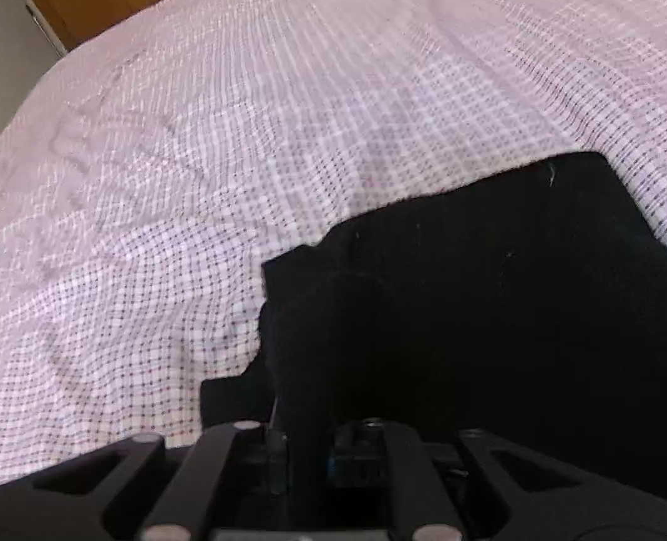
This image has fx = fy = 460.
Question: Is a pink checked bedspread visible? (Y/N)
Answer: Y

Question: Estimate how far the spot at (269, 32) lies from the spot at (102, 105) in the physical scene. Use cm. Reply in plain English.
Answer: The real-world distance between the spot at (102, 105) and the spot at (269, 32) is approximately 27.5 cm.

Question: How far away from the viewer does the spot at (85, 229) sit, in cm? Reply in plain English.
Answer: The camera sees the spot at (85, 229) at a depth of 38.2 cm.

